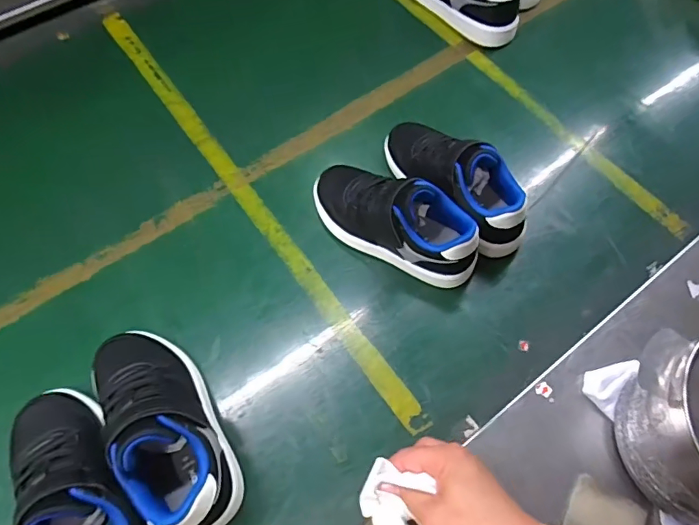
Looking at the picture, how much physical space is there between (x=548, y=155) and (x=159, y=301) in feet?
1.534

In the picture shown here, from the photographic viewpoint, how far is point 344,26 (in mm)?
661

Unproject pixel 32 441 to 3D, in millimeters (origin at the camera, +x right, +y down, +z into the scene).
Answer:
(-260, 148, 416)

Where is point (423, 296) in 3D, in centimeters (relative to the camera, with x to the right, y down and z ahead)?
(7.8, 3.6, 48.7)

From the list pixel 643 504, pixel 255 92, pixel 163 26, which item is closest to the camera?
pixel 643 504

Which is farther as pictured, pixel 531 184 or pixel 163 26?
pixel 163 26

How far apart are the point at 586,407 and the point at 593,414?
11 millimetres

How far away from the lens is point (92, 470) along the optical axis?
1.253ft

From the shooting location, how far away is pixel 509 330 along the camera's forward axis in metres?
0.468

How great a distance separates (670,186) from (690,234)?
76mm

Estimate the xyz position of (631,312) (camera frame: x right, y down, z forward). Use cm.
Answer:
(27.4, 4.9, 43.3)

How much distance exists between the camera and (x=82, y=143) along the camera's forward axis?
661 mm

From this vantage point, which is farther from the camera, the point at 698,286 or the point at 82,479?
the point at 698,286

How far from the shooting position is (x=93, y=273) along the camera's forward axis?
1.697ft

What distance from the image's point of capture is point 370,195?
470 millimetres

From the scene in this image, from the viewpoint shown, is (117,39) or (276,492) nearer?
(276,492)

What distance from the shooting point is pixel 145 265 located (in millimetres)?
523

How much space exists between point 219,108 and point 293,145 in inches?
4.49

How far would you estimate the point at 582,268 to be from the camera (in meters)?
0.489

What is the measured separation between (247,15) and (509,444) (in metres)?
0.651

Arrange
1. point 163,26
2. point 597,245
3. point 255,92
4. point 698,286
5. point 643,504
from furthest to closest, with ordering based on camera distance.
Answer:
point 163,26 → point 255,92 → point 597,245 → point 698,286 → point 643,504

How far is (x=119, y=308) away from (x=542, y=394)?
1.388ft

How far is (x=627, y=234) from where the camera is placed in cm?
49.7
